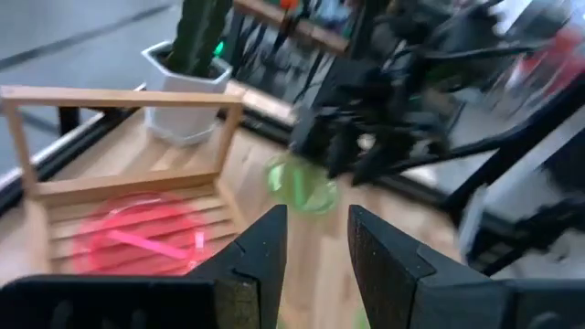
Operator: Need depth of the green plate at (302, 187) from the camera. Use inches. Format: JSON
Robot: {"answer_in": 23}
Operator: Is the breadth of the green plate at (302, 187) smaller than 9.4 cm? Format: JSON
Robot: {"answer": false}
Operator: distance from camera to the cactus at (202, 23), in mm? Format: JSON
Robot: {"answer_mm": 451}
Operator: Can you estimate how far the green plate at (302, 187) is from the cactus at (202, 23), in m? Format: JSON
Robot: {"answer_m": 0.34}
